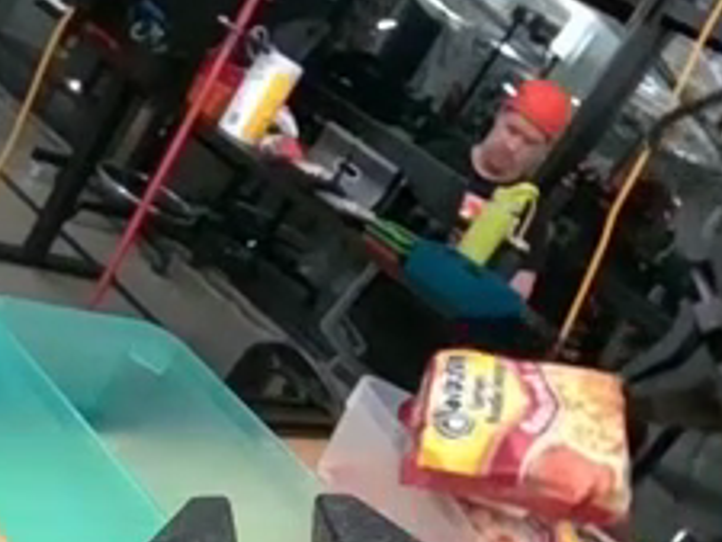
(1) please estimate depth for the spot at pixel (181, 290)
(in m) A rough figure will do.
Solution: approximately 3.3 meters
(2) Find the depth of the spot at pixel (425, 319). (in m) A rough figure will do.
Solution: approximately 2.3 meters
(3) Estimate depth: the spot at pixel (425, 501). (in m) A rough figure will do.
Solution: approximately 0.6 meters
(4) Where along the depth axis is the spot at pixel (181, 399), counting from the camera, in m? A rough figure will do.
Solution: approximately 0.5 meters
(5) distance the spot at pixel (239, 113) and the spot at pixel (364, 245)
(in m) A rough figure will do.
Solution: approximately 0.4 meters
(6) does the camera sit more than 1 meter from the spot at pixel (239, 113)
Reply YES or NO.
Solution: YES
(7) Checking: how far is the spot at pixel (364, 245) from my camera right now, in m? A rough figure will do.
Solution: approximately 2.1 meters
